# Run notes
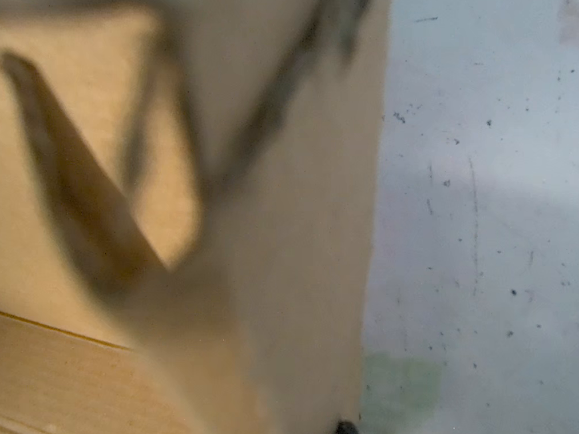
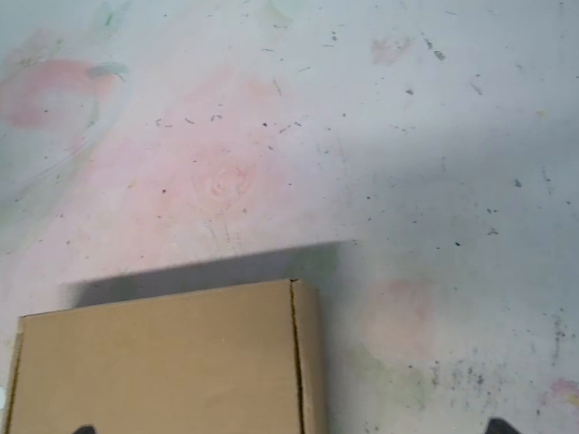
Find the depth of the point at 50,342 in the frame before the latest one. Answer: 175 millimeters.
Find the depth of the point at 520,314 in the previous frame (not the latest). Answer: 142 millimeters.
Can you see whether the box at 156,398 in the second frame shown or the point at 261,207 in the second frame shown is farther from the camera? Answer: The point at 261,207 in the second frame shown.
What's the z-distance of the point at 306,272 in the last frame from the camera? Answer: 258 millimeters.
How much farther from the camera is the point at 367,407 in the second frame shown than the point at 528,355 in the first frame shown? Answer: 84 millimeters.
